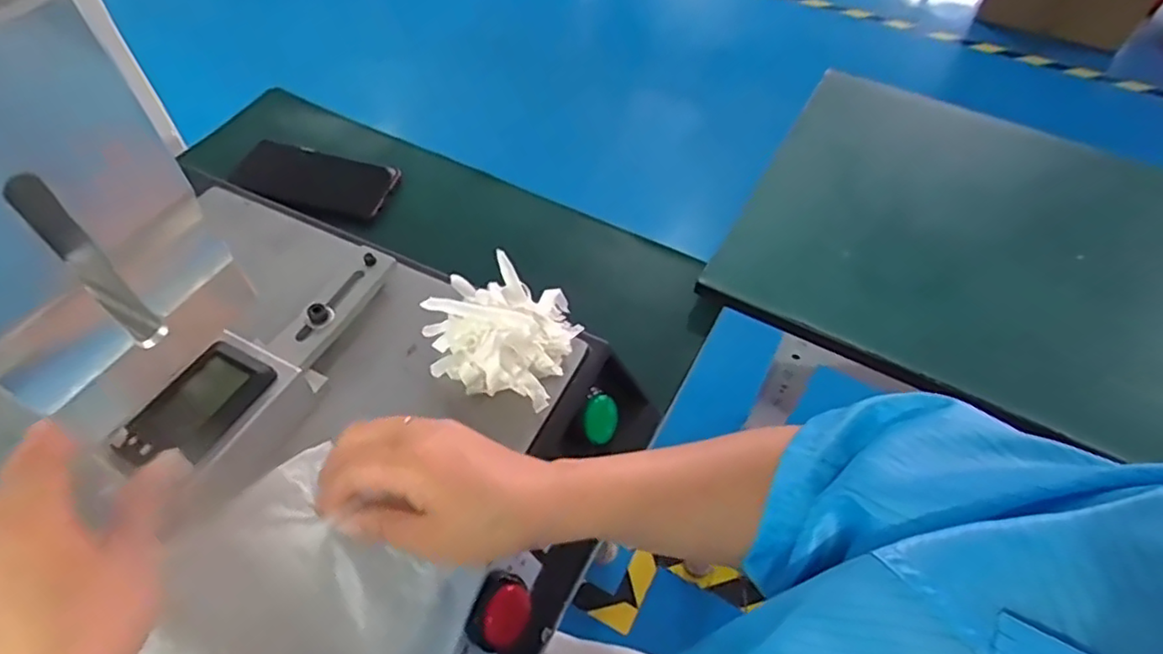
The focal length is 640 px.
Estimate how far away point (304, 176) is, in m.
0.671
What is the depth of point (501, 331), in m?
0.416
